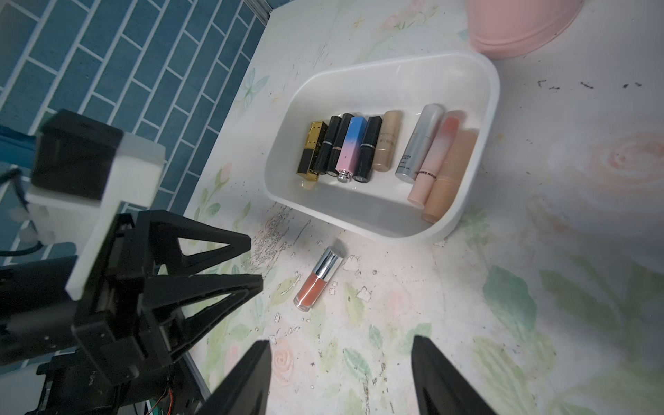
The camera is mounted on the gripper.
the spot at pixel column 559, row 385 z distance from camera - 6 in.
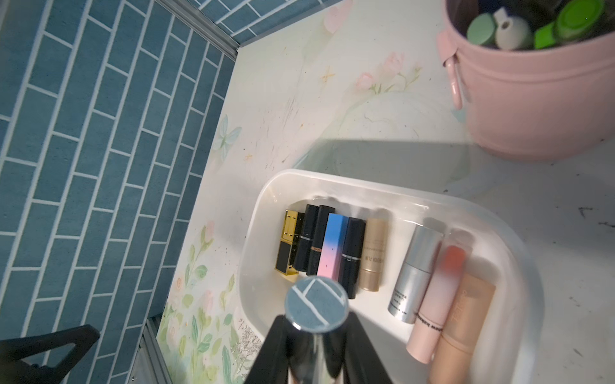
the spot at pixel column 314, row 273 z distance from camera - 10 in.
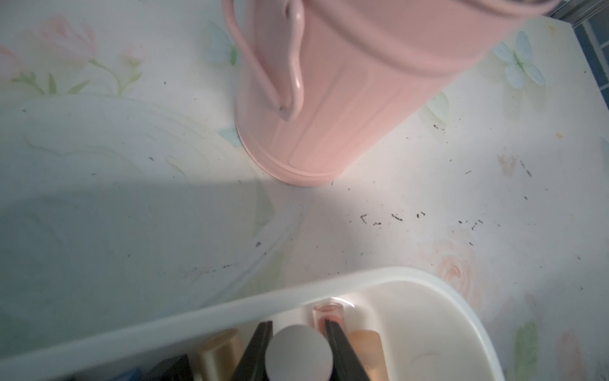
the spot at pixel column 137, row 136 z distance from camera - 5 in.
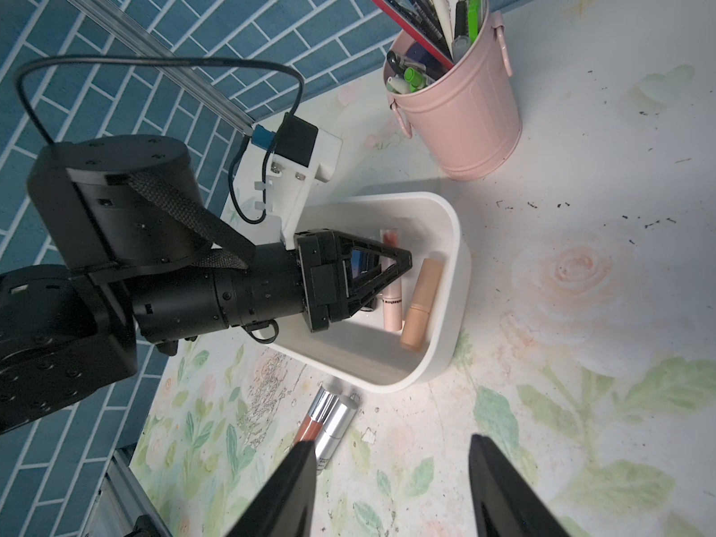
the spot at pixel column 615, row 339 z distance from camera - 8 in.
